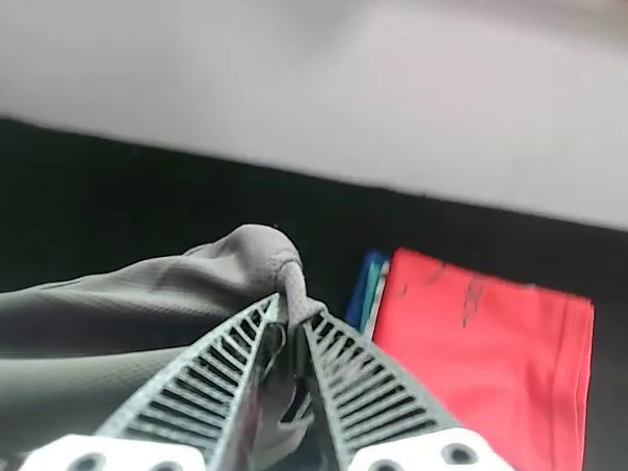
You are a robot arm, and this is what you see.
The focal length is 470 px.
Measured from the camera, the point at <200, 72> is 45.3 cm away.
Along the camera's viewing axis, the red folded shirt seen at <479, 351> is 37.0 cm out.
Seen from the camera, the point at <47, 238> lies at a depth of 44.9 cm.
